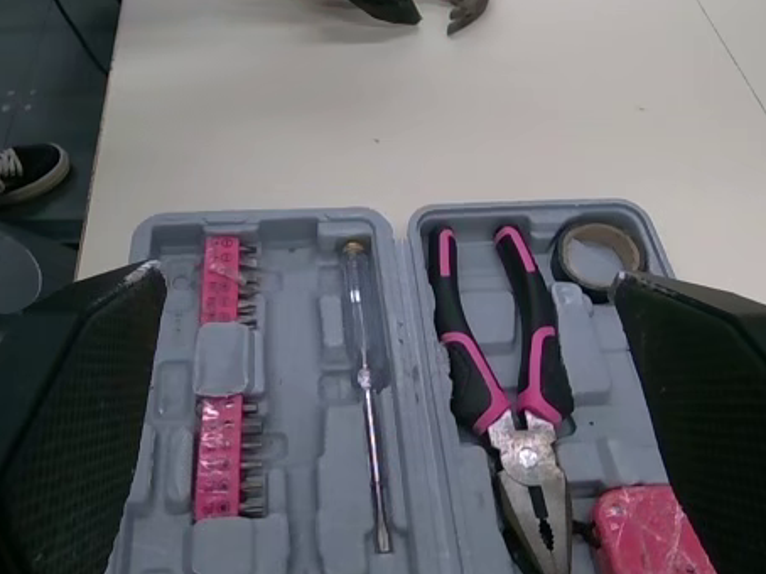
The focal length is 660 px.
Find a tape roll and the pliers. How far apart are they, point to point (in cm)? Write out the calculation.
Tape roll: at (596, 252), depth: about 32.1 cm
Pliers: at (532, 481), depth: about 25.3 cm
Offset across the image: about 10.1 cm
Depth offset = 32.1 - 25.3 = 6.8 cm
Distance = sqrt(offset across the image^2 + depth offset^2) = sqrt(10.1^2 + 6.8^2) = 12.2 cm
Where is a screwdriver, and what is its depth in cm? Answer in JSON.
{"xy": [363, 330], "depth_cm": 29.2}
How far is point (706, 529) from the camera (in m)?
0.08
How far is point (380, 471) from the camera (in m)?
0.26
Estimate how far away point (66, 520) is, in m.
0.07
